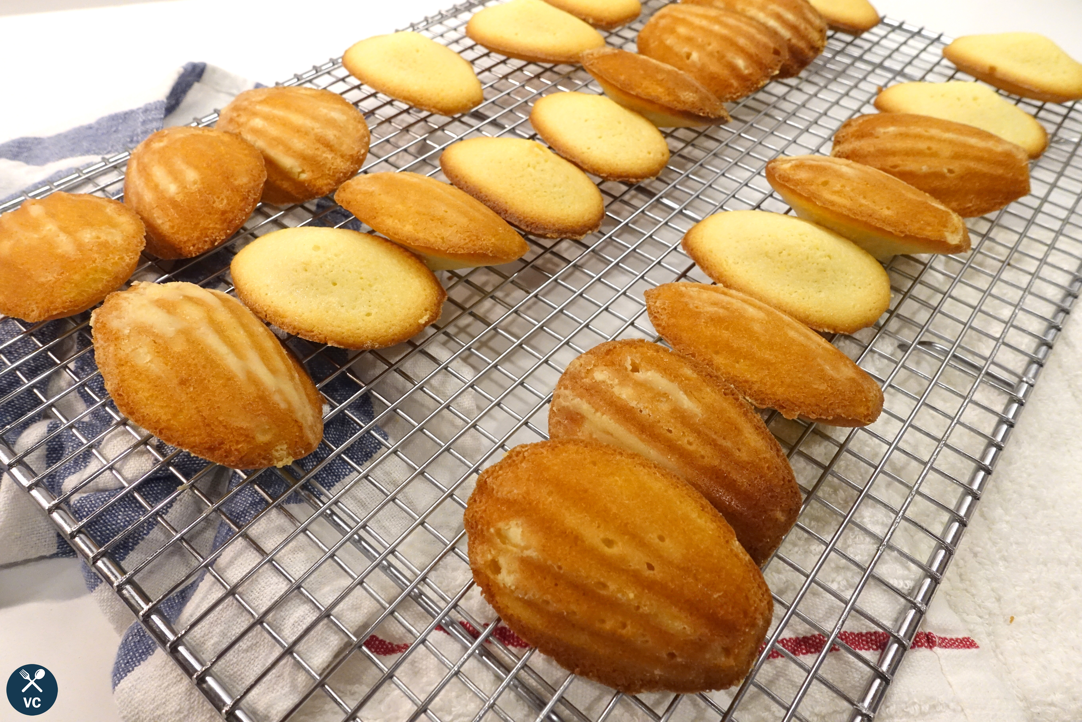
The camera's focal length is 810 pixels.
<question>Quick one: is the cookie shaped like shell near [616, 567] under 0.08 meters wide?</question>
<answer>Yes.</answer>
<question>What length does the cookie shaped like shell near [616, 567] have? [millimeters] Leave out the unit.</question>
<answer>70</answer>
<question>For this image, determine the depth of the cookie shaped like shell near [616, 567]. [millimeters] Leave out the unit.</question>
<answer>172</answer>
